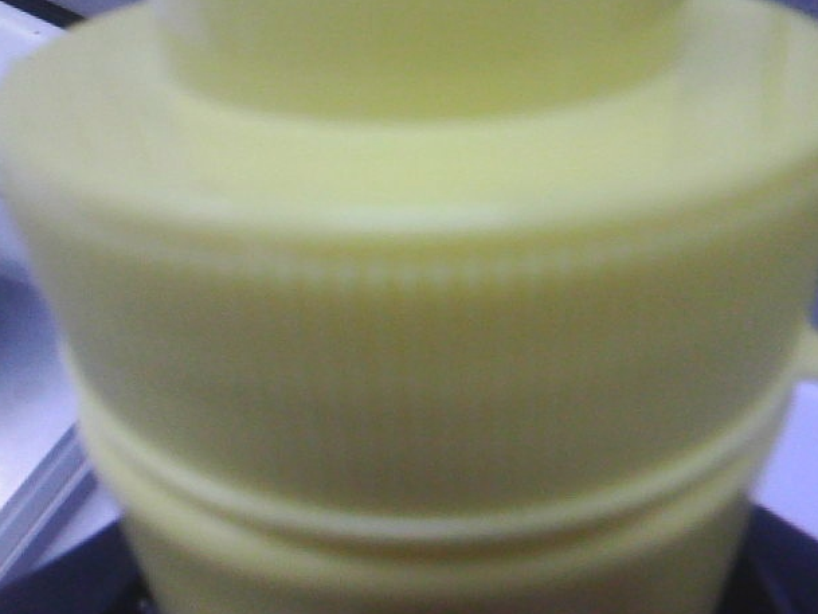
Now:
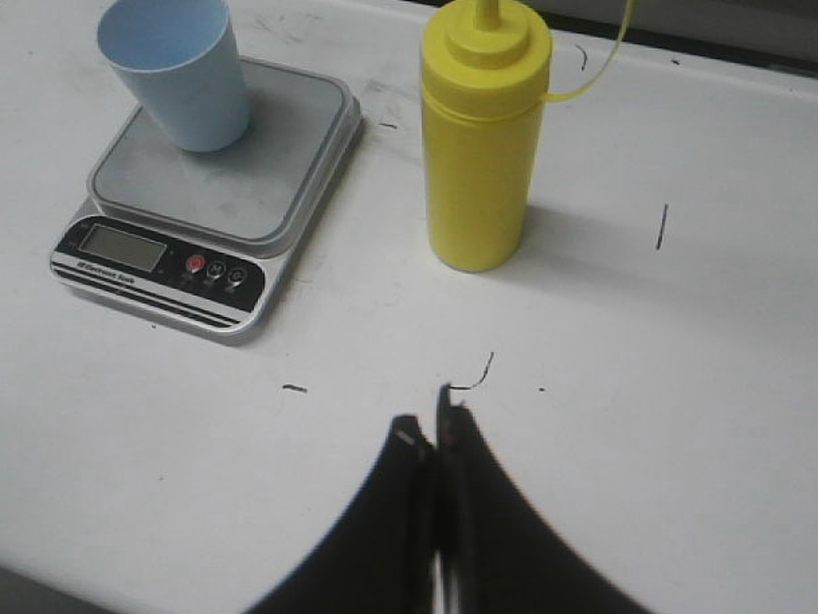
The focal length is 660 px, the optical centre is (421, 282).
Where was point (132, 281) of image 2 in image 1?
out of view
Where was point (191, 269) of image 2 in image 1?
out of view
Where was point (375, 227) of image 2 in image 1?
hidden
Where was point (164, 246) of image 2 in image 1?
out of view
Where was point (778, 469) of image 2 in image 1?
out of view
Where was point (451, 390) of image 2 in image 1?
out of view
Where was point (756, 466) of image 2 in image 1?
out of view
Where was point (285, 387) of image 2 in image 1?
out of view
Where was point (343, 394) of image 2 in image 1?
out of view
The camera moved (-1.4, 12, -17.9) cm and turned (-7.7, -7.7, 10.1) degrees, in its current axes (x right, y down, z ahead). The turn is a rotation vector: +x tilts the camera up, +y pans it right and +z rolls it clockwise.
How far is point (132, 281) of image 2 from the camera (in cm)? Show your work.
Match in image 1: out of view, so can't triangulate
Depth ~ 41.5 cm
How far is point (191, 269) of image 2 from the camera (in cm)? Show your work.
Match in image 1: out of view, so can't triangulate
Depth ~ 41.6 cm
